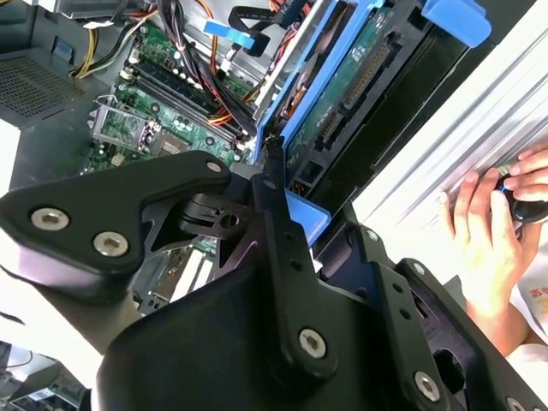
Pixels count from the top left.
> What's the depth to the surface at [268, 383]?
6.1 cm
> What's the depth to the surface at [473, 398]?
8.1 cm
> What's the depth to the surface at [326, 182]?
13.0 cm
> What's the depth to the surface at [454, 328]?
9.7 cm
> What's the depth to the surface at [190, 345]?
6.0 cm
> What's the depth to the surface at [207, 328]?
6.4 cm
